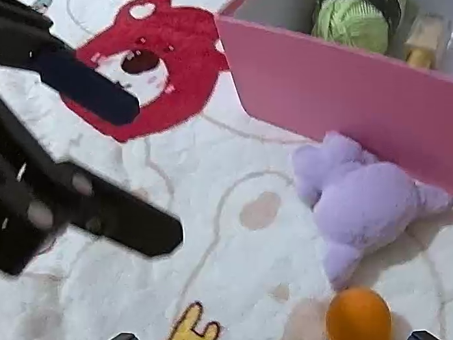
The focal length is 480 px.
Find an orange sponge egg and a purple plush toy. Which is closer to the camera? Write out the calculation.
Orange sponge egg: at (359, 321), depth: about 27.6 cm
Purple plush toy: at (366, 201), depth: about 31.5 cm
Comparison: 27.6 < 31.5
Closer: orange sponge egg
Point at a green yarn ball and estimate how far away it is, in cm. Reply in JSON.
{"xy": [351, 22], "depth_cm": 39.0}
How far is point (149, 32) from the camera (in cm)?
53.5
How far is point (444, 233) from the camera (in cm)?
32.9
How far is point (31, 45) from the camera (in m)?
0.18
